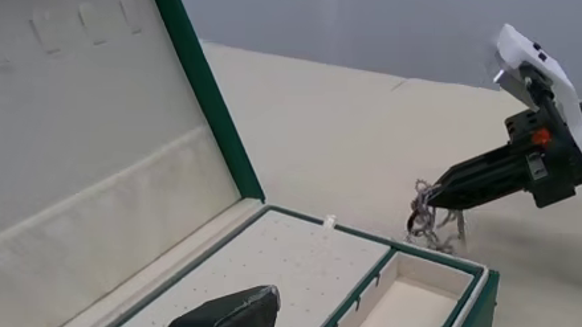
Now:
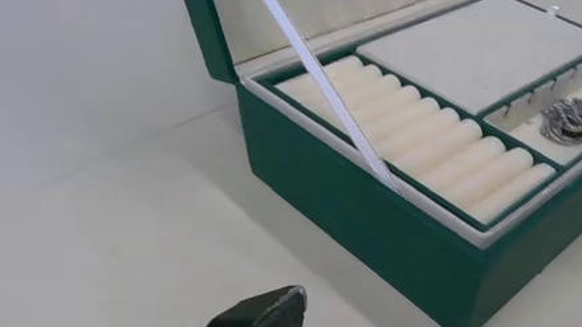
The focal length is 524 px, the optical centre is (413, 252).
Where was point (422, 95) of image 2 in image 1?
out of view
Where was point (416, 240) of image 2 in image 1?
out of view
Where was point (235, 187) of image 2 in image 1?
out of view
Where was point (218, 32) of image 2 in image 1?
out of view
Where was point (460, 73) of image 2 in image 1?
out of view
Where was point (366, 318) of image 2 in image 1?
out of view
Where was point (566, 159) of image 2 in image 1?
out of view
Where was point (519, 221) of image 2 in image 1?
out of view
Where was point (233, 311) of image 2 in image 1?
on the gripper
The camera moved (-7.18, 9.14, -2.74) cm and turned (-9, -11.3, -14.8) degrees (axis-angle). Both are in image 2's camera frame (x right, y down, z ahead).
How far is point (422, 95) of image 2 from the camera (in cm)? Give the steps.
Same point in image 1: out of view, so can't triangulate
Depth ~ 28.7 cm
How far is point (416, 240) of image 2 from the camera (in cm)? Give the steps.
Same point in image 1: out of view, so can't triangulate
Depth ~ 22.3 cm
